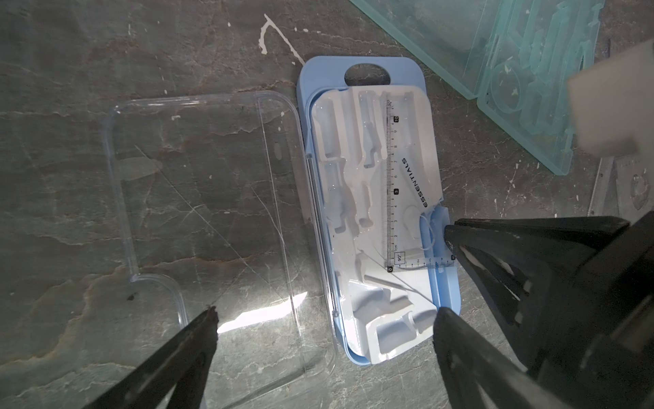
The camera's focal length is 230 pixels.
(1) How much farther away does pixel (479, 167) sit than pixel (227, 29)? [metres] Reply in plain English.
Solution: by 0.076 m
(2) Give me the depth of pixel (570, 161). [metres] Reply in plain English.
Solution: Close to 0.275 m.
(3) Which is nearest the camera out of pixel (539, 33) and pixel (299, 227)? Reply in plain English.
Solution: Pixel (299, 227), it seems.
(4) Work out how far pixel (343, 58) is from the camera's viewpoint. [metres] Reply in plain English.
Solution: 0.159 m.
(5) Tell me the distance from the camera to pixel (287, 46). [metres] Reply in plain English.
Solution: 0.158 m.
(6) How far apart are pixel (570, 161) and pixel (479, 167) in real space, point to point? [metres] Reply in plain English.
Solution: Roughly 0.156 m.
